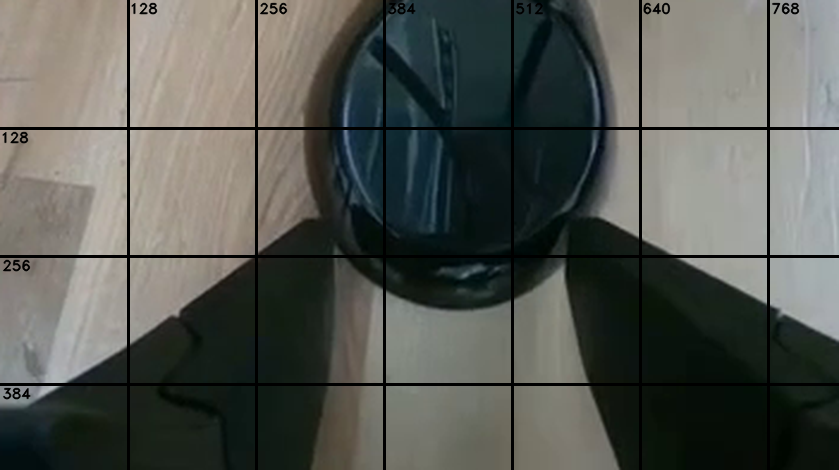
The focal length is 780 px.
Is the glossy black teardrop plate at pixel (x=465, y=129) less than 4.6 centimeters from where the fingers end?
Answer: yes
